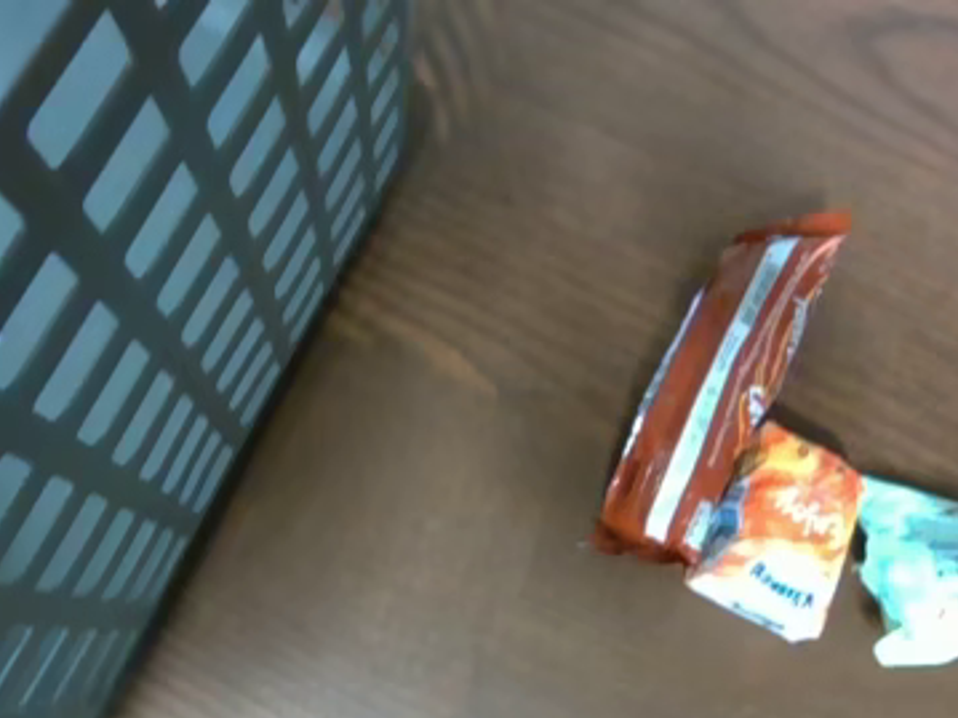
**Question:** Would the orange packet seen at (772, 559) be on the left or right hand side of a person facing the camera head-on?
**Answer:** left

**Question:** If you slide a sheet of paper up over the printed photo from its bottom edge, which of the orange-brown packet seen at (713, 388) or the orange packet seen at (772, 559) gets hidden first?
**Answer:** the orange packet

